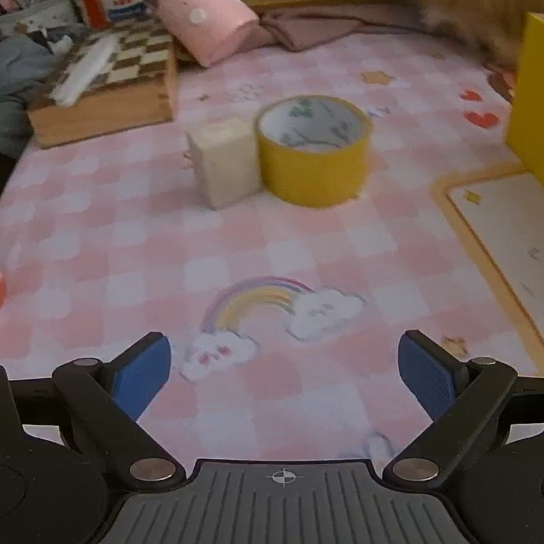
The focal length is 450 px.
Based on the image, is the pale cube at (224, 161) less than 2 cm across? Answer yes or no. no
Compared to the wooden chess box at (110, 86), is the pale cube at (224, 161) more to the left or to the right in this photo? right
